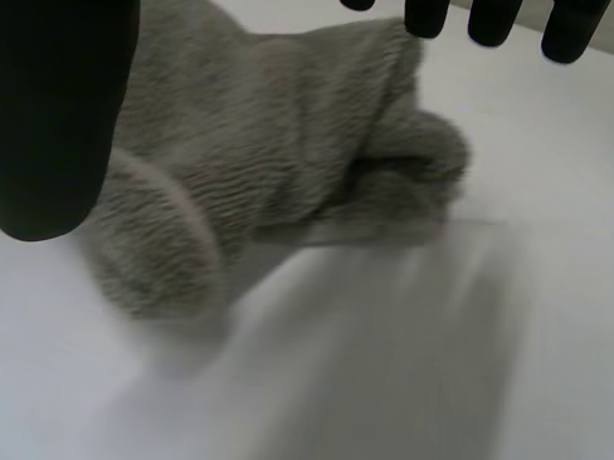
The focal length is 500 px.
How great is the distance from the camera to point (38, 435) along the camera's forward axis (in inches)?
6.36

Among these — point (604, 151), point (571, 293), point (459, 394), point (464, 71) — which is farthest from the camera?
point (464, 71)

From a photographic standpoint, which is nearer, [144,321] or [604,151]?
[144,321]

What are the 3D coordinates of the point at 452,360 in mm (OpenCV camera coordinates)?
(57, 51, 194)

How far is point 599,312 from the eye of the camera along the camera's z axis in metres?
0.222

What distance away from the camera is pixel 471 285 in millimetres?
225

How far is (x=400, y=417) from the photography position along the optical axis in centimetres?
17.4

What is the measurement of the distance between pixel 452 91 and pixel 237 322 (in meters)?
0.294

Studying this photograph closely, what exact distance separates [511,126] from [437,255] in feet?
0.591

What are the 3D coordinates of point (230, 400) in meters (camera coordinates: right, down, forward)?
(-0.026, 0.058, 0.175)

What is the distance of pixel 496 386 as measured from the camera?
18.6 cm

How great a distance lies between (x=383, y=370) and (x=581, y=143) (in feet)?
0.906

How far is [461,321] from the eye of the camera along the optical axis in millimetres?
209

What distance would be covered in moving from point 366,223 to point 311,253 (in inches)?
1.25

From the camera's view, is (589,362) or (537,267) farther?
(537,267)

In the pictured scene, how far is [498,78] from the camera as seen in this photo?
0.447 m

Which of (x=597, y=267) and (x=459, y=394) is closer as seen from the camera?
(x=459, y=394)

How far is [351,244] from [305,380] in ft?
0.248

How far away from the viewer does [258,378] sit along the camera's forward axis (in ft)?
0.599

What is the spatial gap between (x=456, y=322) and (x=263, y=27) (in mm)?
356

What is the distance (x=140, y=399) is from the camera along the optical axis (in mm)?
173

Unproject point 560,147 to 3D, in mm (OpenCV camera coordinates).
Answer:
(186, -60, 349)

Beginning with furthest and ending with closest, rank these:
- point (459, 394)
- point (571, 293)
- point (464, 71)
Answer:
point (464, 71) → point (571, 293) → point (459, 394)
